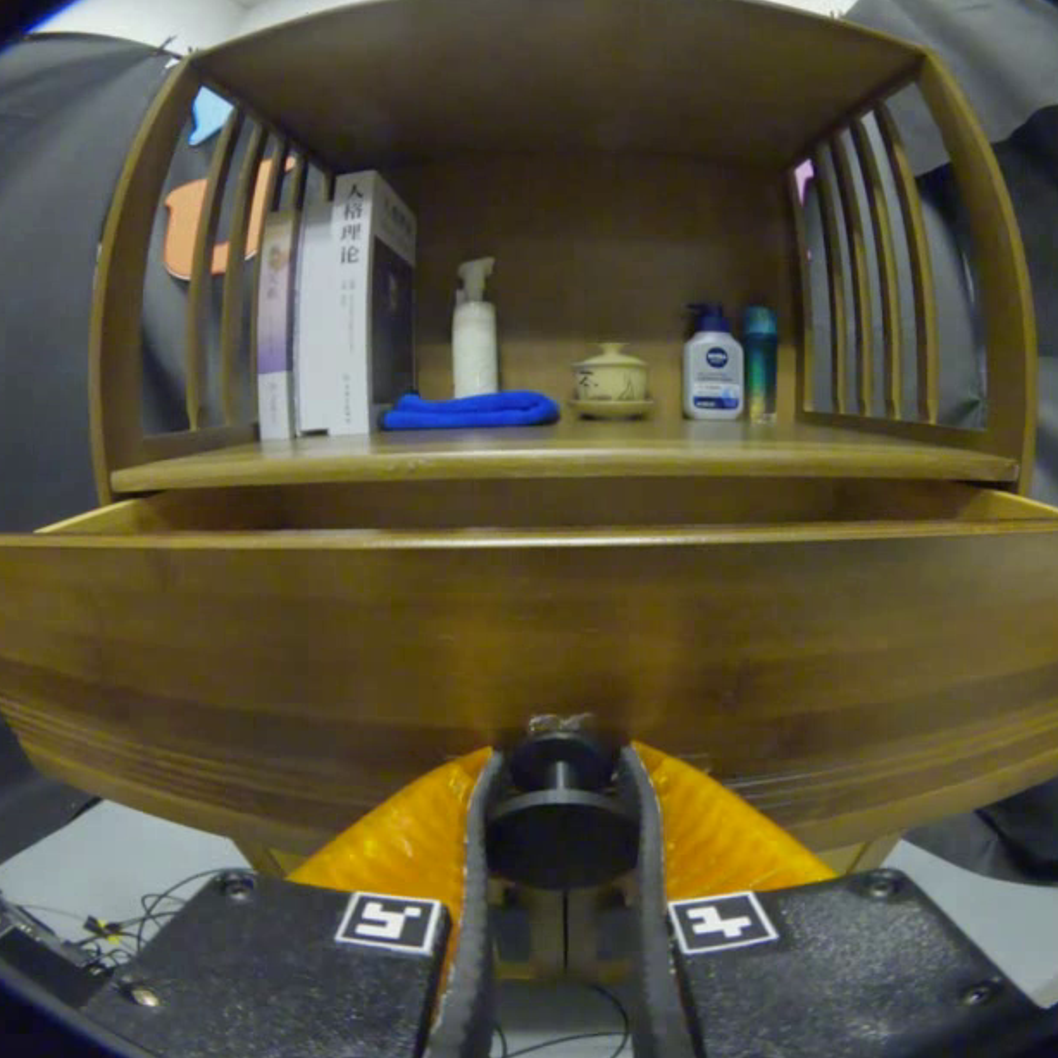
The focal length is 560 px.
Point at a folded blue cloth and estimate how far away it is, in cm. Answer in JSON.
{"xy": [471, 410], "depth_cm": 43.6}
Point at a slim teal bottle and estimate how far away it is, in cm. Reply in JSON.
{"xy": [760, 364], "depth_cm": 54.6}
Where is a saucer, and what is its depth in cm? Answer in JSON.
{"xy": [610, 379], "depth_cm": 49.4}
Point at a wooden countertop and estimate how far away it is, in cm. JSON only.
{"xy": [557, 455], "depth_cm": 24.5}
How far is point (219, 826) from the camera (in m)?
0.151
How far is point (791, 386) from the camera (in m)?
0.567
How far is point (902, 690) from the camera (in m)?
0.152
